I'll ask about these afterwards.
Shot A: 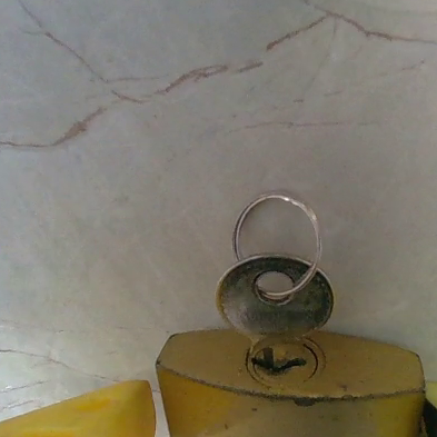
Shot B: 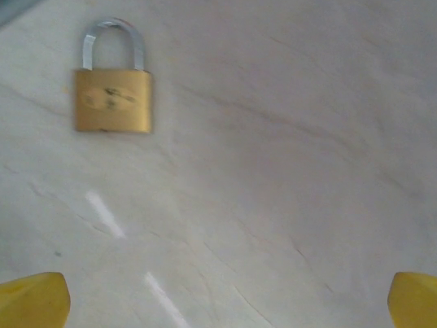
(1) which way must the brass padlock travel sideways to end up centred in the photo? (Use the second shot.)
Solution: right
